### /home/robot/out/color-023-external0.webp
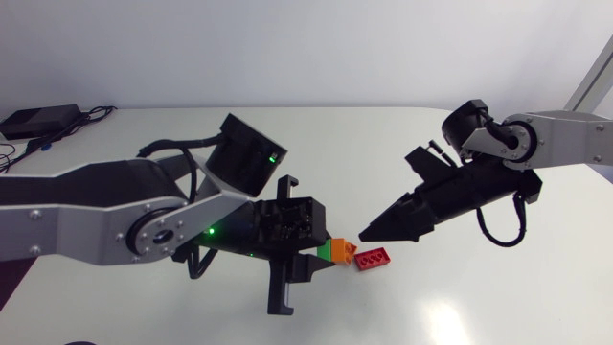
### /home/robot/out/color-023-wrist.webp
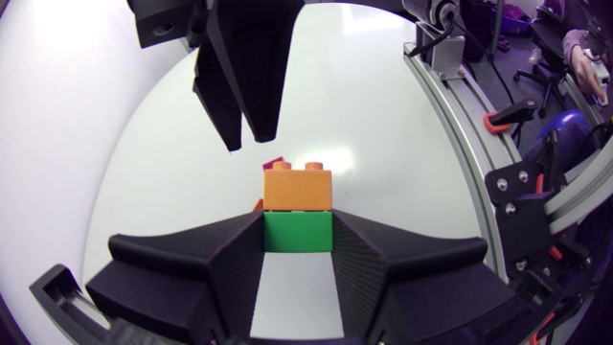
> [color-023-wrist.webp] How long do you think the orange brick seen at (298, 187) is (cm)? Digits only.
3.2
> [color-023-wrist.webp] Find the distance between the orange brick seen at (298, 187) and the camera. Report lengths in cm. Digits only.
10.3
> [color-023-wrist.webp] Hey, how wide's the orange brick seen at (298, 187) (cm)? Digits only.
1.9
